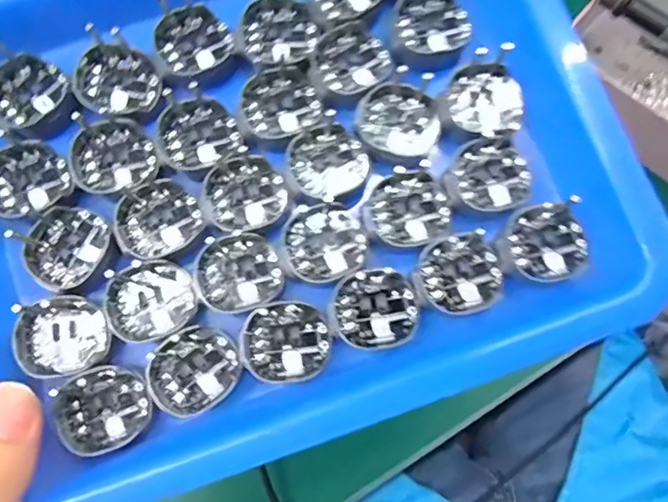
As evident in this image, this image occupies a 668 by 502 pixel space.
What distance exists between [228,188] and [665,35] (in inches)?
15.44

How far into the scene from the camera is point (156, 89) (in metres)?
0.18

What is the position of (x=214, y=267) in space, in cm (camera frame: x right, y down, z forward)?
(-4.0, 0.5, 17.1)

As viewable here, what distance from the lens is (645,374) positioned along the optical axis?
50.7 centimetres

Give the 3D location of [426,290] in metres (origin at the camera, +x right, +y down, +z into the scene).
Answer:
(0.030, 0.013, 0.169)

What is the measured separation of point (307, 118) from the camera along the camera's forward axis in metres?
0.18

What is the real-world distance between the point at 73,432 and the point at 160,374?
3.2 centimetres

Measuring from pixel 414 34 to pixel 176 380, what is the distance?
145mm

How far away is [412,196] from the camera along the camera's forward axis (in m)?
0.18

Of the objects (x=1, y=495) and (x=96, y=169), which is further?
(x=96, y=169)

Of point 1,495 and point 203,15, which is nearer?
point 1,495

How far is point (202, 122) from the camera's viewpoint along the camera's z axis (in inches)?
7.06

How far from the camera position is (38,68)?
0.18 metres

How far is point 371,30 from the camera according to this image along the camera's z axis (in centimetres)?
18.5

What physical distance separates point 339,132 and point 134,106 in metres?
0.07

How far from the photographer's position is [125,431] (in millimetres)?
162

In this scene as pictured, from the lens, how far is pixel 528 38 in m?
0.17

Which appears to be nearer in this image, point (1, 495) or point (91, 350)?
point (1, 495)

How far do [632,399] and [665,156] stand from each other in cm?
23.1

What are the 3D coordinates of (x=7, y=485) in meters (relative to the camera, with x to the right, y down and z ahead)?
(-0.087, 0.062, 0.136)

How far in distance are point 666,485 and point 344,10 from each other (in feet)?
1.56
